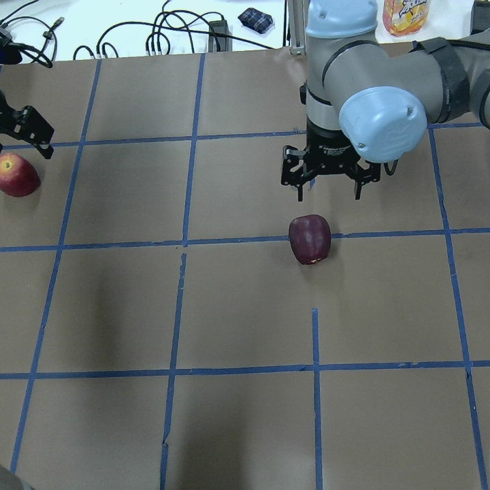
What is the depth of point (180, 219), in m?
0.917
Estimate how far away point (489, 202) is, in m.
0.898
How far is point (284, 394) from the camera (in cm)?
77.2
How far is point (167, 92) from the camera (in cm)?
104.8
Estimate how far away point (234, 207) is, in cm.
91.7
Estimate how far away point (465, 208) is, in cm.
89.5
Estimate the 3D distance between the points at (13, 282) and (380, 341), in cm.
67.7
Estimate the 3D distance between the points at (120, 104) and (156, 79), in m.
0.099
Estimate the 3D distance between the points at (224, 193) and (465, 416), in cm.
58.5
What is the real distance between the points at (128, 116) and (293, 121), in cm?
36.3
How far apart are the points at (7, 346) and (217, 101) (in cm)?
62.5
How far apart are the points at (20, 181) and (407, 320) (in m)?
0.774
